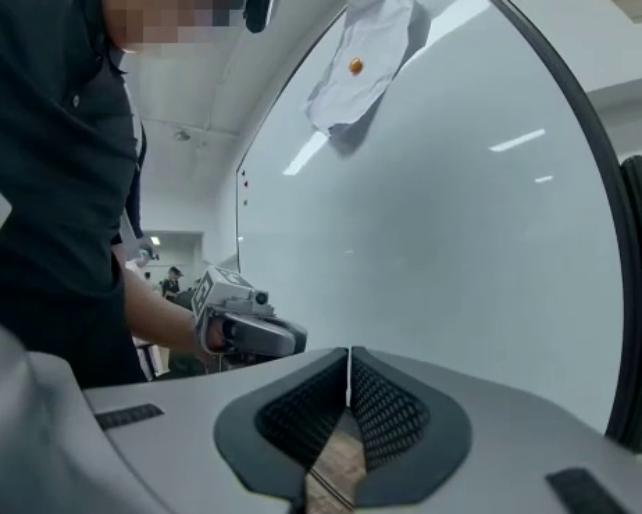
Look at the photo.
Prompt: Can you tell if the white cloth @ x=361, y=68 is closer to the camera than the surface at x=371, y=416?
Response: no

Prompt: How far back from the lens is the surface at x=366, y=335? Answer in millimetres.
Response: Along the camera's viewing axis, the surface at x=366, y=335 is 323 mm out.

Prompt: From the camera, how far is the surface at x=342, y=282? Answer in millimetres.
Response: Looking through the camera, the surface at x=342, y=282 is about 366 mm away.

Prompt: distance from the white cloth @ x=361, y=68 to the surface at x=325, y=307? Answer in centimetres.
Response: The segment joining the white cloth @ x=361, y=68 and the surface at x=325, y=307 has a length of 46.0 cm.

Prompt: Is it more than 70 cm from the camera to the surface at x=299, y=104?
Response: no

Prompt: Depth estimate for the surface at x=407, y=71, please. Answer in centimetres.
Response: The camera is separated from the surface at x=407, y=71 by 22.1 cm.

